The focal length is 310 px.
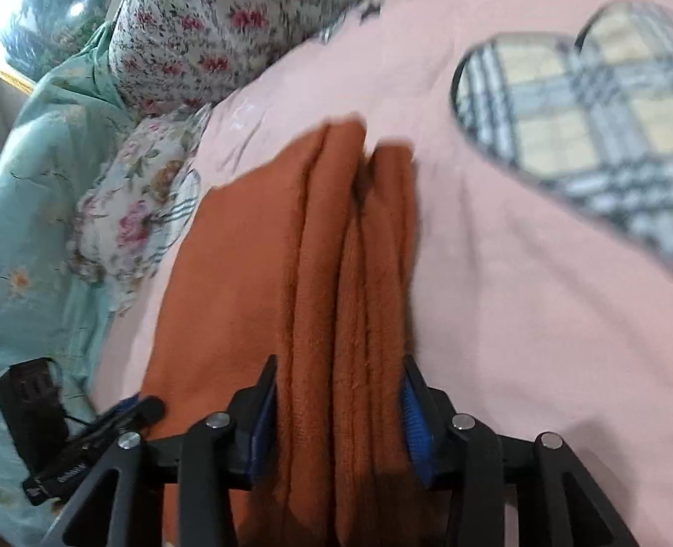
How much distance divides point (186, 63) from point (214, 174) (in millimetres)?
271

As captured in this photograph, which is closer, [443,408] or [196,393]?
[443,408]

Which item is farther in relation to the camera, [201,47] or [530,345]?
[201,47]

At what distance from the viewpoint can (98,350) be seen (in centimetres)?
52.5

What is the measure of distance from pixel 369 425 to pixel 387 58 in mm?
271

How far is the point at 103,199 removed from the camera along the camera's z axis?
51.0 centimetres

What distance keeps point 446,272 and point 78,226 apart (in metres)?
0.76

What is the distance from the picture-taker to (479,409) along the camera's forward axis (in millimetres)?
100

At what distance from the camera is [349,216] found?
0.13 meters

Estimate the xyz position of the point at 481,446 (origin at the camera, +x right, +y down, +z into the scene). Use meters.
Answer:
(0.037, 0.044, 0.063)

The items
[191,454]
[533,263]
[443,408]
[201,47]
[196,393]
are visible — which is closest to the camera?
[191,454]

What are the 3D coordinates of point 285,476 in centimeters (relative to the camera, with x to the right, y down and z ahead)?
(-1.7, 6.6, 8.4)

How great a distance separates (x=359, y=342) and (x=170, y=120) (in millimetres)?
677

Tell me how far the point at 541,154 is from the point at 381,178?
8.7 centimetres

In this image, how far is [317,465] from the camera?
0.280 ft

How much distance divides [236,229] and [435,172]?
13.3 cm

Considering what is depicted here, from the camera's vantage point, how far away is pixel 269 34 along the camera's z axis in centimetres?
35.7

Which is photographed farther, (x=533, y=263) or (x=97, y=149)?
(x=97, y=149)

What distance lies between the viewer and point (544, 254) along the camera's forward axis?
10.5cm

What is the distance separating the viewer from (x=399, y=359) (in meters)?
0.11

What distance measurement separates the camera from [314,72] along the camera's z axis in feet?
0.95

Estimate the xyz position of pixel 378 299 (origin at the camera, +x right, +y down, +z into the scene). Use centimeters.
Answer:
(1.6, 1.0, 11.9)

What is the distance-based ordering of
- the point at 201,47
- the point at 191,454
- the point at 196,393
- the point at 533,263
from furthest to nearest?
1. the point at 201,47
2. the point at 196,393
3. the point at 533,263
4. the point at 191,454
